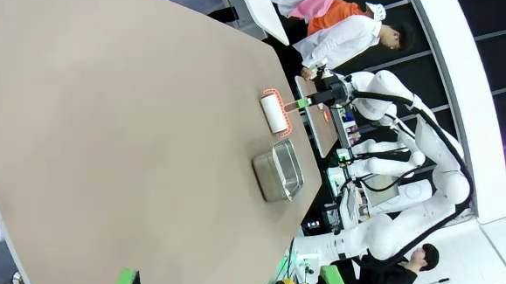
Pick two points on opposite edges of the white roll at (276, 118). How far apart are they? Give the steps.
Actual size ~ 10.7 cm
Edges: (267, 95), (281, 131)
Size in the image = sqrt((281 - 267)**2 + (131 - 95)**2) = 39 px
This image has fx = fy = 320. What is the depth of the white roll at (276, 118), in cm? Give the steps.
Depth = focal length * actual size / size in the image = 320 * 10.7 / 39 = 87.8 cm
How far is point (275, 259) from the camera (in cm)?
66.3
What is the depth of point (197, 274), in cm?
42.6
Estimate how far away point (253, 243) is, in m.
0.60
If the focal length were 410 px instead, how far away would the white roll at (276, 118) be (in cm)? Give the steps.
Depth = focal length * actual size / size in the image = 410 * 10.7 / 39 = 112.5 cm
